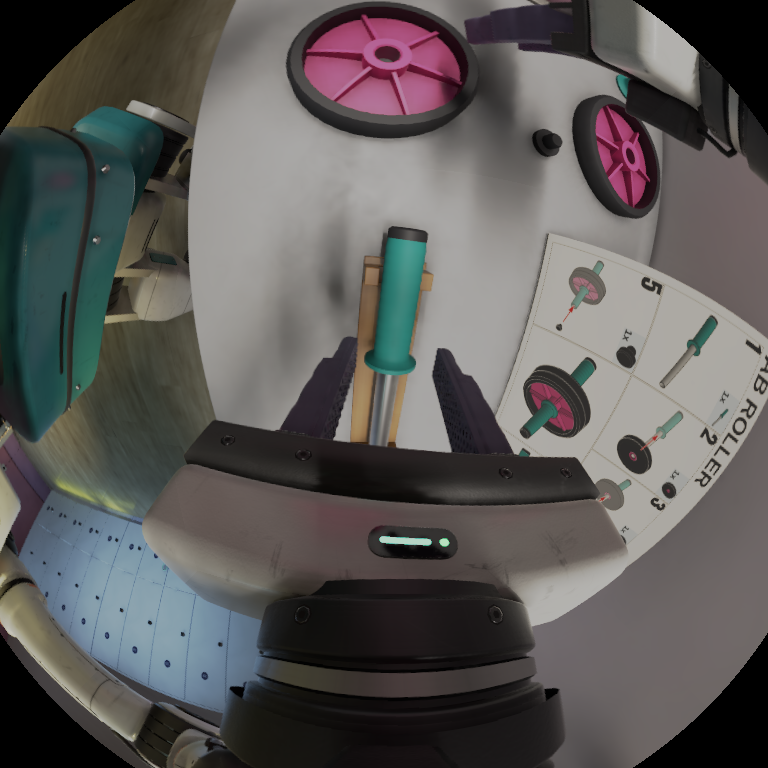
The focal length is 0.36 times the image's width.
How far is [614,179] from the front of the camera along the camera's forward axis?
192 millimetres

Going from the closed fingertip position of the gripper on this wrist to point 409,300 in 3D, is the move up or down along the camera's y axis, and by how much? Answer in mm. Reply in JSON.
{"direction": "up", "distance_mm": 48}

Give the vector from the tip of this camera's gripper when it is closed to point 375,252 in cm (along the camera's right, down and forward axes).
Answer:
(-1.7, -10.3, 3.2)

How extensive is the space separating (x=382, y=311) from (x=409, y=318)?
0.077 feet

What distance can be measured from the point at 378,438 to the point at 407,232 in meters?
0.211

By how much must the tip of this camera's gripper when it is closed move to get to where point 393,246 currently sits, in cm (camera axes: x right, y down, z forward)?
(-0.2, -8.7, -1.0)

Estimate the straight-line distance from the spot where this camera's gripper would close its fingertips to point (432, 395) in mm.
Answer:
143

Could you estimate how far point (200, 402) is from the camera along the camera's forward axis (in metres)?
1.189

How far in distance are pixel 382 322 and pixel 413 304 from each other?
0.031 meters

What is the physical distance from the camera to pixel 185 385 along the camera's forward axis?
1127mm

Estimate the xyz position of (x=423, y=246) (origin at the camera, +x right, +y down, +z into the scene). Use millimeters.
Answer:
(31, -109, 199)

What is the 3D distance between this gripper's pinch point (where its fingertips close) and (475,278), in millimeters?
137

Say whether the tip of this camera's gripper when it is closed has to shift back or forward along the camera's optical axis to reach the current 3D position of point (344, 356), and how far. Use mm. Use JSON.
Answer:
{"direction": "back", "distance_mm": 43}

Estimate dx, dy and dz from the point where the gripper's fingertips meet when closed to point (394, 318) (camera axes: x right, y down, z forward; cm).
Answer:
(0.0, -3.4, 1.8)

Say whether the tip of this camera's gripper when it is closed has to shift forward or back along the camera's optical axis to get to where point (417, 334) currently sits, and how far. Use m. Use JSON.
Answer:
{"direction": "forward", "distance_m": 0.084}

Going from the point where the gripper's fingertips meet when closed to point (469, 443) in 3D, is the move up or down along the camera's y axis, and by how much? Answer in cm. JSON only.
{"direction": "down", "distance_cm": 4.5}

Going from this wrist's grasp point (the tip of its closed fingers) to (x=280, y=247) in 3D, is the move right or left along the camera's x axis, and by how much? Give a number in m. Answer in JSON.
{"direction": "left", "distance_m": 0.106}

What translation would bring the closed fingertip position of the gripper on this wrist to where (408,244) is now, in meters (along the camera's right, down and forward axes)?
(0.010, -0.087, -0.014)

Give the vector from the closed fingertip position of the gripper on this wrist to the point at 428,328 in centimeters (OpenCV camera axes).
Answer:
(3.9, -3.9, 8.1)

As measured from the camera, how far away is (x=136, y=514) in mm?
1711
